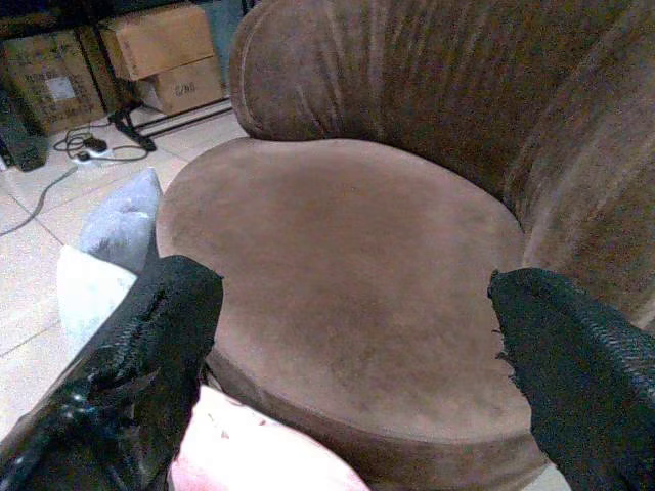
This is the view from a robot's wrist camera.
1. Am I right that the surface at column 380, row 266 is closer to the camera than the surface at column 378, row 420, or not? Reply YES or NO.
NO
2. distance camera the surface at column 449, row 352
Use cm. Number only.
42.6
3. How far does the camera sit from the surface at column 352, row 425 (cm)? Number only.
39.6
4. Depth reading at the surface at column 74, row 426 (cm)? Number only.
6.7
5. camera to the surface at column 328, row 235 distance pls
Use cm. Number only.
55.2
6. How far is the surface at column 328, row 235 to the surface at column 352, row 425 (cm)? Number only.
24.1
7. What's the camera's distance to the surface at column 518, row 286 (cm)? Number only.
9.7
